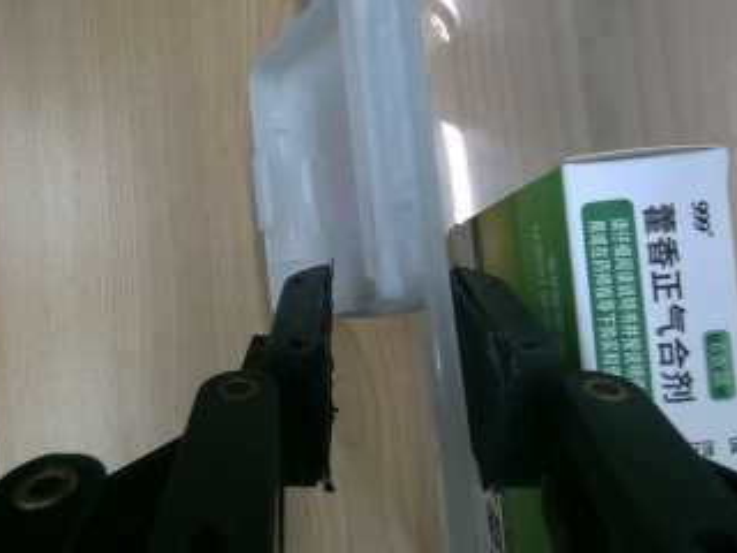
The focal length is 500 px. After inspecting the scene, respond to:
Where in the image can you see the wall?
(431, 346)

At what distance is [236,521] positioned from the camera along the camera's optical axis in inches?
1.89

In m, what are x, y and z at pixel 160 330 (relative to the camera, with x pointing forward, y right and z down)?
(0.177, -0.075, 0.020)

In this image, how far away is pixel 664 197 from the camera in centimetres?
8.7

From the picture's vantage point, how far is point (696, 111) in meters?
0.186

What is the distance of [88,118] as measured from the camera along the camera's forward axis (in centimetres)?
17.8

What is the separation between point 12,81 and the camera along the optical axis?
0.177m

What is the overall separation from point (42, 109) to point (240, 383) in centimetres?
16.6

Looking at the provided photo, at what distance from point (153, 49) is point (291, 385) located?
16.0cm

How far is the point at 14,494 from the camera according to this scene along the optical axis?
0.175ft

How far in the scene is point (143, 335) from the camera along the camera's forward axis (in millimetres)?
176

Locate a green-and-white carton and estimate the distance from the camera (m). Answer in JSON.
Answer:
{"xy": [655, 312], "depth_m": 0.087}

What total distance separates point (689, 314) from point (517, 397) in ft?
0.123

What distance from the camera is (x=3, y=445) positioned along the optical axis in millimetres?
173

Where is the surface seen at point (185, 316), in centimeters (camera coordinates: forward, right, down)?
(17.7, -6.6, 1.5)

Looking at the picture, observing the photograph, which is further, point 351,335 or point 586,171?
point 351,335

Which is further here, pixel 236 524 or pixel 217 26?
pixel 217 26

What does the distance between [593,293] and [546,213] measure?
0.018 m
